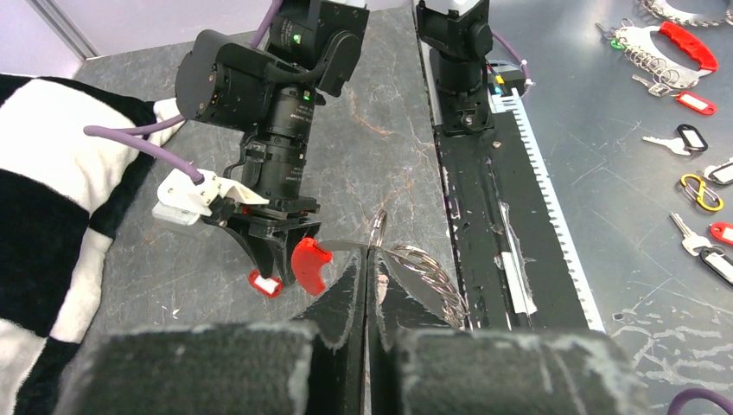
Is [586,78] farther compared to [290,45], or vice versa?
[586,78]

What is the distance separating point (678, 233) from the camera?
39.9cm

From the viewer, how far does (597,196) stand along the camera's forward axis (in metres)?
0.439

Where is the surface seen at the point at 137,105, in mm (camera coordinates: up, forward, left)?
(153, 552, 351)

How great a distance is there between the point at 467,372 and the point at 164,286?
51.0 centimetres

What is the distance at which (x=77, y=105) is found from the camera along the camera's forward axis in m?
0.479

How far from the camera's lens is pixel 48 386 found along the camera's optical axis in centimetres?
39.2

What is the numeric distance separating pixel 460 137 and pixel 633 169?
0.213 meters

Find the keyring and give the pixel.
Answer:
(425, 275)

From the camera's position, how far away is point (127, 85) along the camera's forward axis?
2.366 ft

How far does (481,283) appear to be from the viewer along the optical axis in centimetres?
40.5

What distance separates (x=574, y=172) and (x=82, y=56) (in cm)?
99.8

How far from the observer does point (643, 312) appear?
361 mm

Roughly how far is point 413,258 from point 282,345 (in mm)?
136

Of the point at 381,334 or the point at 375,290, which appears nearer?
the point at 381,334

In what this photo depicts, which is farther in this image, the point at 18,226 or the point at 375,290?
the point at 18,226

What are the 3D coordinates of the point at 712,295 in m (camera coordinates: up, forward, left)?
(-0.084, 0.361, -0.331)

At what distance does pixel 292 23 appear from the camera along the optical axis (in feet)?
1.036
